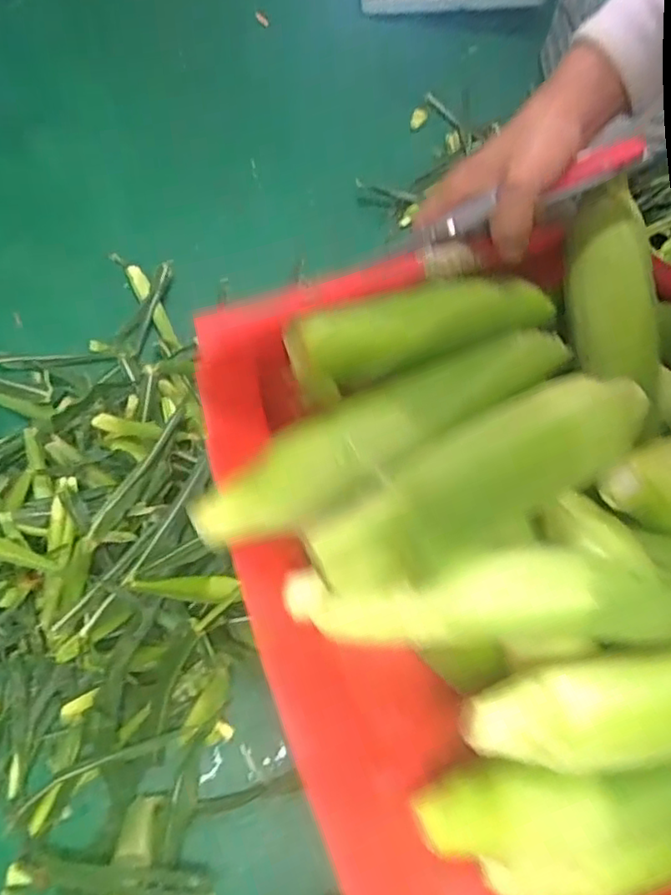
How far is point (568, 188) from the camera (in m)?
0.406
